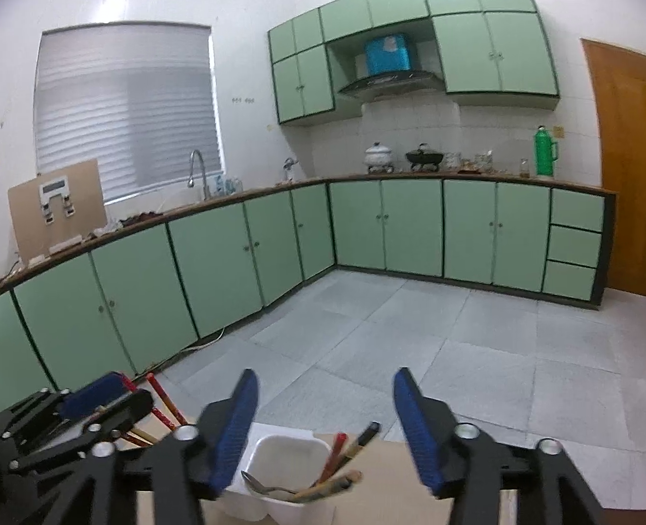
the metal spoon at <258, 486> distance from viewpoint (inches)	7
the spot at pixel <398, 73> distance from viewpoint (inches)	71
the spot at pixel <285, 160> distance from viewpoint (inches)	108
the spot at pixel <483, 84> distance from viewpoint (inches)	59
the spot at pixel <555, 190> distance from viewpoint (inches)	53
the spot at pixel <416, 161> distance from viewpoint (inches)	82
